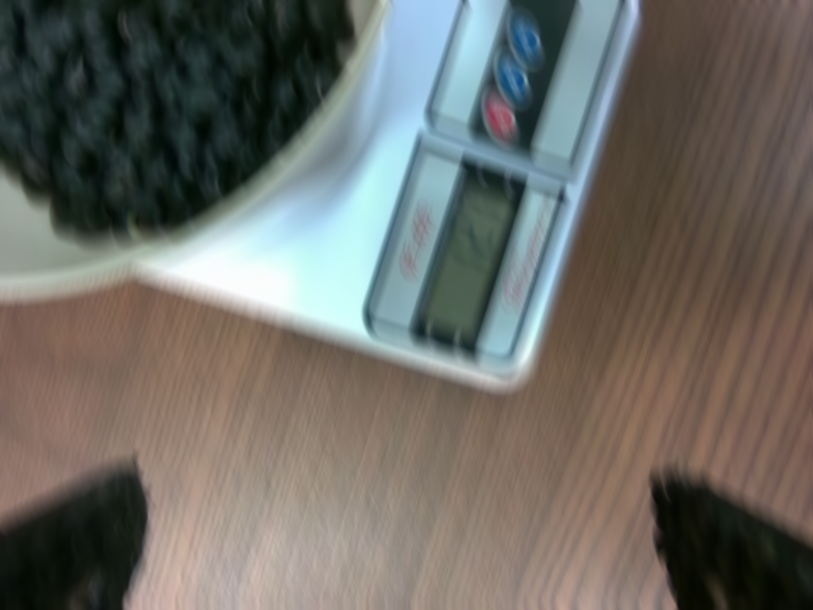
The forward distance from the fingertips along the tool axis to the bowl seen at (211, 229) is three centimetres.
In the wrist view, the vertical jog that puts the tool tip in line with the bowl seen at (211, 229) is four centimetres up.
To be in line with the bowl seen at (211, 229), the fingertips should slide four centimetres left.
